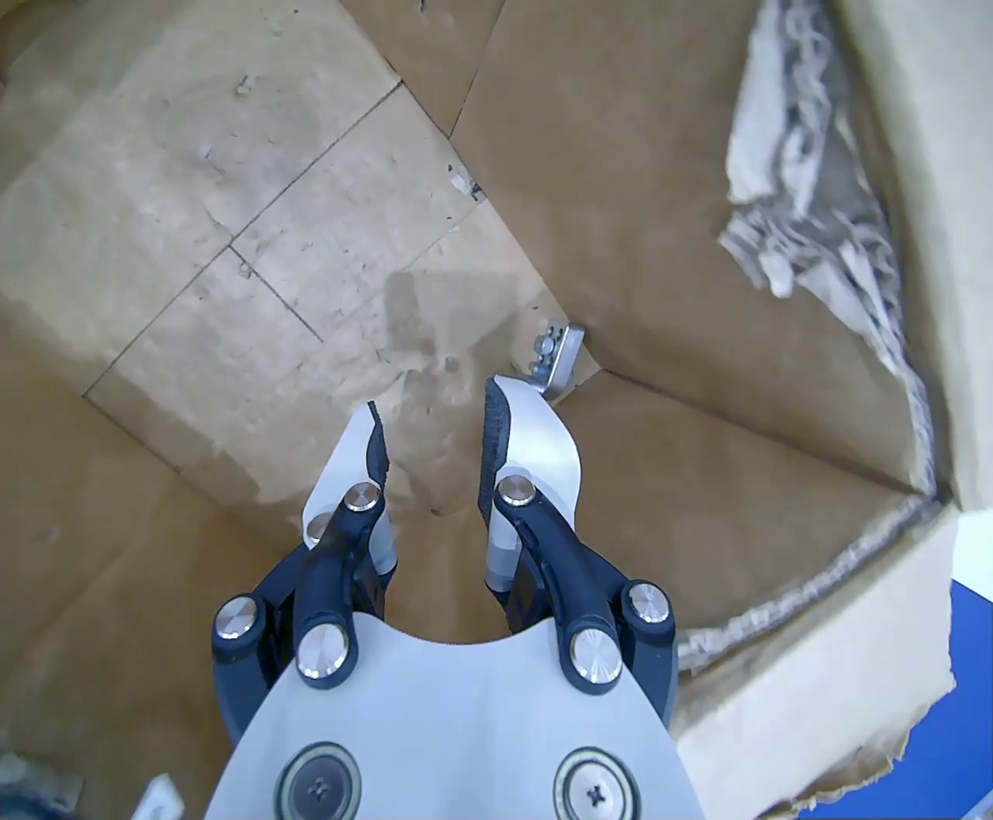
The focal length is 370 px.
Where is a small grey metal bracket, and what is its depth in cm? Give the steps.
Pixel: (555, 354)
Opposite edges: (536, 354), (573, 366)
Apparent span = √((573 - 536)² + (366 - 354)²) = 39 px
True span ≈ 2.3 cm
Depth = focal length · true span / apparent span = 370 · 2.3 / 39 = 21.8 cm
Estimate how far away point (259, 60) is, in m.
0.15
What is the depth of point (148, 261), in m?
0.17
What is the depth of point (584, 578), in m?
0.07
